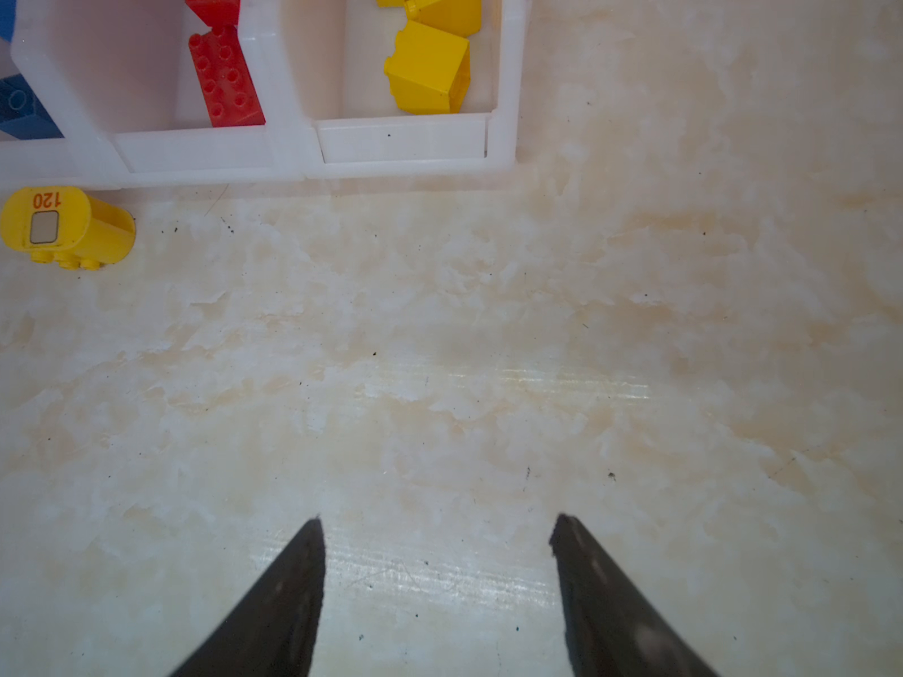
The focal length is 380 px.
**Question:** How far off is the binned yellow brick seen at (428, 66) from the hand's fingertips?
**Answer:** 217mm.

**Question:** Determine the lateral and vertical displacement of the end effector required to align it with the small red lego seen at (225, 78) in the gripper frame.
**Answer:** Left by 131mm, up by 109mm.

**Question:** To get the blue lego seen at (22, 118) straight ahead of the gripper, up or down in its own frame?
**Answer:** Up.

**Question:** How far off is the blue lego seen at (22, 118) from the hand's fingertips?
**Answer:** 361mm.

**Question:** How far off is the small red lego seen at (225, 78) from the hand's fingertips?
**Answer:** 276mm.

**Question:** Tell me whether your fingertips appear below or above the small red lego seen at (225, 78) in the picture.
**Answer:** Below.

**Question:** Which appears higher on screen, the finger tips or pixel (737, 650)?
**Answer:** The finger tips.

